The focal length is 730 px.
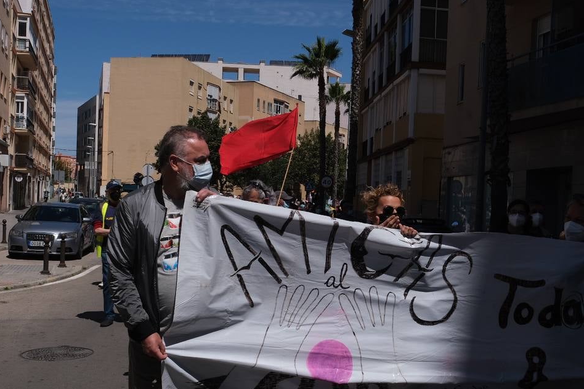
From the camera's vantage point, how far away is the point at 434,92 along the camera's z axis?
33.2m

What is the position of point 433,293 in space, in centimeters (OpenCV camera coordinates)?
(83, 58, 426)

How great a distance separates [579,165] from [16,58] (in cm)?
5042

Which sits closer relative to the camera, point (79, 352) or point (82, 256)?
point (79, 352)

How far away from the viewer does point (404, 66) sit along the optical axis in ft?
113

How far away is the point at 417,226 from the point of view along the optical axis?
12.2 meters

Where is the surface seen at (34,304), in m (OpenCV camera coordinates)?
(-4.21, 1.80, 11.90)

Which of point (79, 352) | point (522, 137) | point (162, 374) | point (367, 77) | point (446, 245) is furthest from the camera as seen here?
point (367, 77)

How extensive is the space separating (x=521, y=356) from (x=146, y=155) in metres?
74.7

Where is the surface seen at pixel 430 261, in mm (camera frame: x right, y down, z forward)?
(819, 398, 4293)

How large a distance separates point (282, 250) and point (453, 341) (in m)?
1.12

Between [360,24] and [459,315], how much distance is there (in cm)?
2853

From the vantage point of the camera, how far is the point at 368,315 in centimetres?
412

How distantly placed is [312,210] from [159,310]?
34695 mm

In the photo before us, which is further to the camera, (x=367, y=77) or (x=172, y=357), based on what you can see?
(x=367, y=77)

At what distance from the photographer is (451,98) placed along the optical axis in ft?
79.2

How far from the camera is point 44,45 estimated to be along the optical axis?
76190 millimetres

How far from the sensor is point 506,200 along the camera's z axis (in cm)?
1560

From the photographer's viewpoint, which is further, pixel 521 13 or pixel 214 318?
pixel 521 13

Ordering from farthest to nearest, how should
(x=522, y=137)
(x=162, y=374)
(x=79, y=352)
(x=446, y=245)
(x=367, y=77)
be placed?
(x=367, y=77), (x=522, y=137), (x=79, y=352), (x=446, y=245), (x=162, y=374)

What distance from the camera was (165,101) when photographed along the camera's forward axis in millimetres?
75395

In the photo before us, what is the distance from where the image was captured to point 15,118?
57210 millimetres

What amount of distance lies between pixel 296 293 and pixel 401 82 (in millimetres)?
32434
